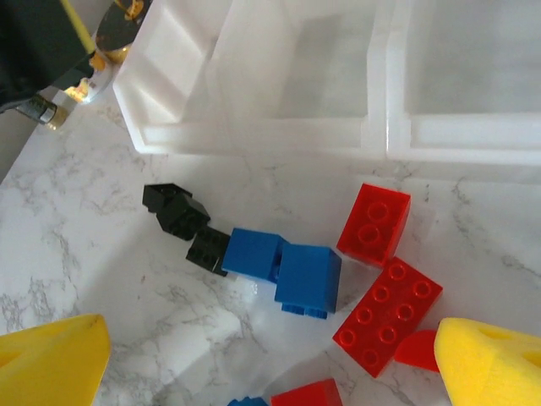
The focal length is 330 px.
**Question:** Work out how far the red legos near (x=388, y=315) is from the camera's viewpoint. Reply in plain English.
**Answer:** The z-distance from the camera to the red legos near (x=388, y=315) is 18.8 cm.

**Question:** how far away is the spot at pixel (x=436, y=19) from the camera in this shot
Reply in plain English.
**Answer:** The depth of the spot at pixel (x=436, y=19) is 26.8 cm.

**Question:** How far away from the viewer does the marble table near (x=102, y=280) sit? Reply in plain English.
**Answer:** The z-distance from the camera to the marble table near (x=102, y=280) is 32.9 cm.

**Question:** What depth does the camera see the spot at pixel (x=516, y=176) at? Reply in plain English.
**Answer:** The spot at pixel (x=516, y=176) appears at a camera distance of 20.5 cm.

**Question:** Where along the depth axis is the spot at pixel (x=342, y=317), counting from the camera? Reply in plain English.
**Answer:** The spot at pixel (x=342, y=317) has a depth from the camera of 21.9 cm.

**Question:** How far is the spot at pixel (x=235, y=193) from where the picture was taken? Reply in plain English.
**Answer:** In this image, the depth of the spot at pixel (x=235, y=193) is roughly 29.7 cm.

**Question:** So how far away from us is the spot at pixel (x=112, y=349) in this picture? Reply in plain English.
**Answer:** The camera sees the spot at pixel (x=112, y=349) at a depth of 29.2 cm.

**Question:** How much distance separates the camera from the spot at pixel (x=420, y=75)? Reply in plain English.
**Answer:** In this image, the depth of the spot at pixel (x=420, y=75) is roughly 25.6 cm.

